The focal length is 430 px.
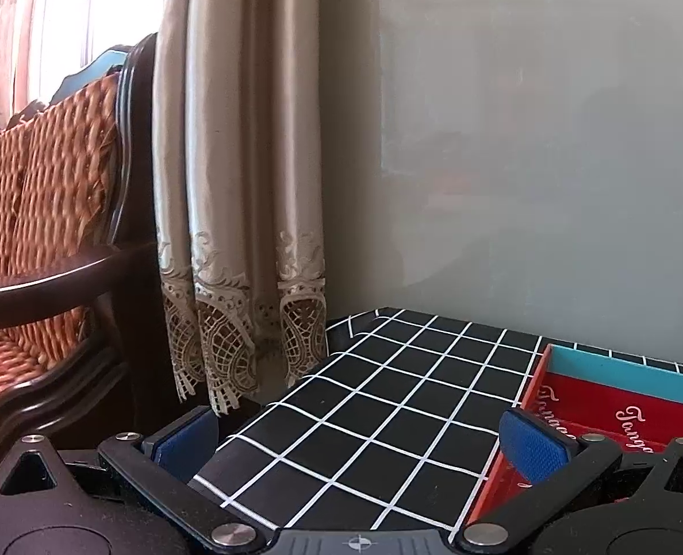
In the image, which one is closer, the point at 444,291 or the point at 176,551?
the point at 176,551

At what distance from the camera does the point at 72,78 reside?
0.750m

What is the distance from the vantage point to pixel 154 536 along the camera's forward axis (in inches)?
2.13

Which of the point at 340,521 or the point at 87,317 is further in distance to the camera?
the point at 87,317

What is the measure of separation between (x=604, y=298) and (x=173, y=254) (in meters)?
0.506

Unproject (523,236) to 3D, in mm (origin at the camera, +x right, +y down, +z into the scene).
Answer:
(206, -48, 457)

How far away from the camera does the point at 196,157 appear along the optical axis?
0.448 metres

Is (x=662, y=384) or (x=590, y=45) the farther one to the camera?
(x=590, y=45)

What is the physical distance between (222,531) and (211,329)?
45.5 cm

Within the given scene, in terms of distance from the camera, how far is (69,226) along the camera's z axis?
0.598m

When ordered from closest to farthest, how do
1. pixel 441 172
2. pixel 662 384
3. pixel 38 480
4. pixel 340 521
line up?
pixel 38 480 → pixel 340 521 → pixel 662 384 → pixel 441 172

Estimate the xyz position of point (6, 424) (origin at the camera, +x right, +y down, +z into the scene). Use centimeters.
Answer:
(-45.7, 18.7, 42.2)

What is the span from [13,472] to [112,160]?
24.16 inches

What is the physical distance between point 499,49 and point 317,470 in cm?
45.9

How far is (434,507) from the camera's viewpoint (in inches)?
8.42

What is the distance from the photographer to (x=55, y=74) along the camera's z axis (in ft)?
3.706

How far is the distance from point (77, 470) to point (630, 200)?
1.624ft

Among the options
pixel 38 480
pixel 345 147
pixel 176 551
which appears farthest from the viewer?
pixel 345 147

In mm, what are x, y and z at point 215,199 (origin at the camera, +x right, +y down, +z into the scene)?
(-141, -88, 464)

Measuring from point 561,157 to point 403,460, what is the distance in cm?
35.6

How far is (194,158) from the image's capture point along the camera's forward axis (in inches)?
17.69

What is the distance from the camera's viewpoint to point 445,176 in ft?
1.605

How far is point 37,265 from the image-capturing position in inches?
26.47
